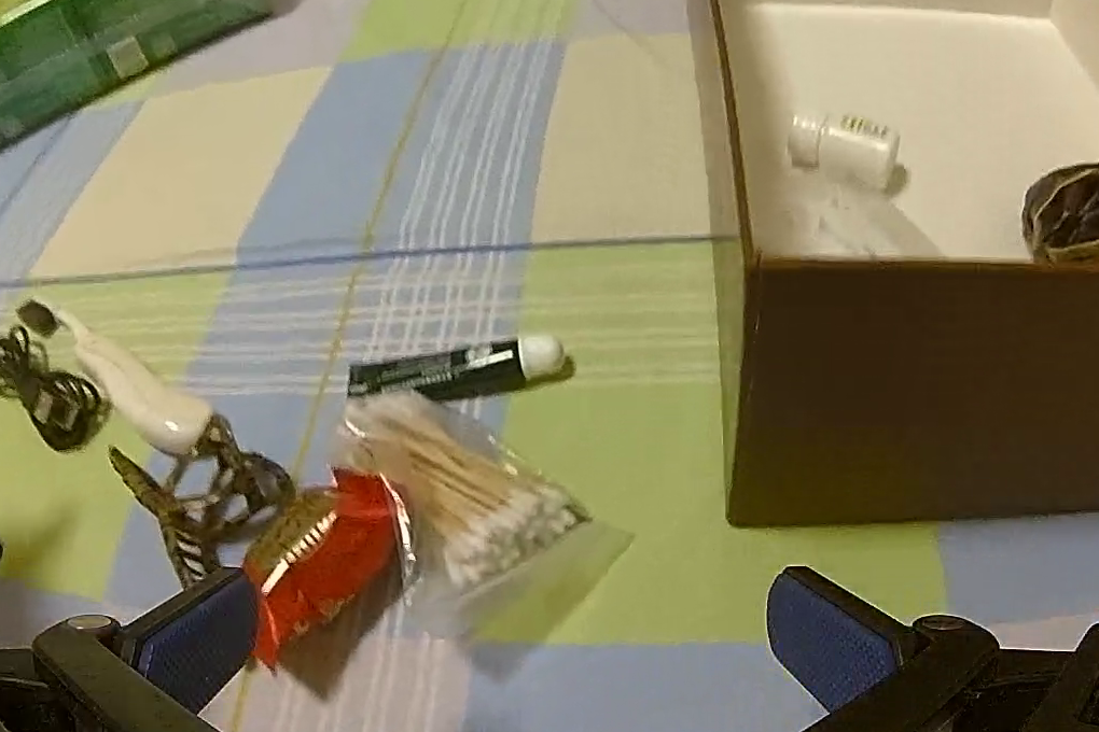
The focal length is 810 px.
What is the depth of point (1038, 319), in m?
0.151
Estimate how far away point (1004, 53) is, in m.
0.372
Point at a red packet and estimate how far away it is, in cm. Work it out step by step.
Position in the image: (323, 566)
Opposite edges: (282, 509), (346, 609)
Span in the image = √((346 - 282)² + (609 - 509)²) = 119 px
Physical span ≈ 3.7 cm
Distance = focal length × physical span / span in the image = 810 × 3.7 / 119 = 25.2 cm
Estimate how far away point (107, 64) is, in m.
0.494
